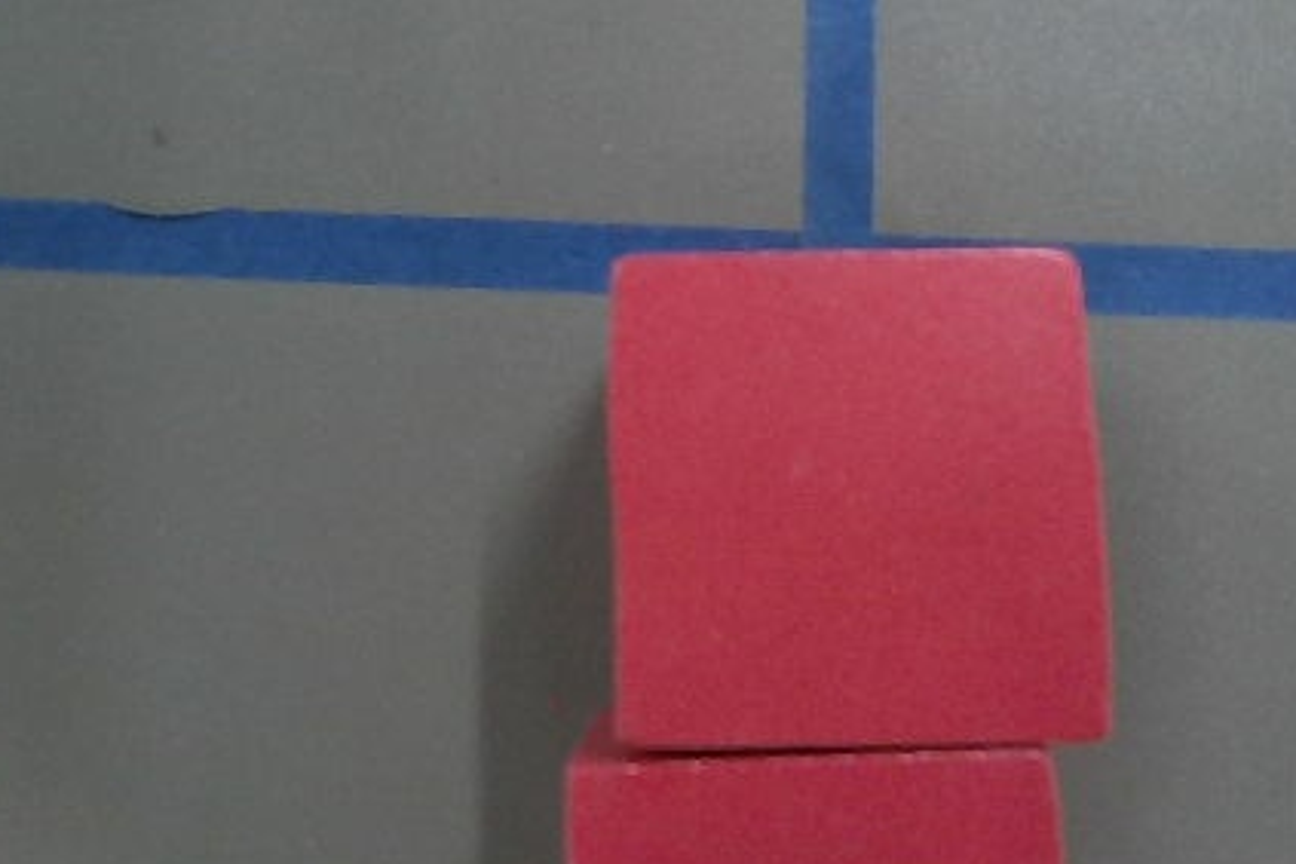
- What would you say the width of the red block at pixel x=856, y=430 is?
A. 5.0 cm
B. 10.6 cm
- A
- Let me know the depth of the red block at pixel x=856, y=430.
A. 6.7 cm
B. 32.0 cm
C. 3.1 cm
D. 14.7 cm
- D
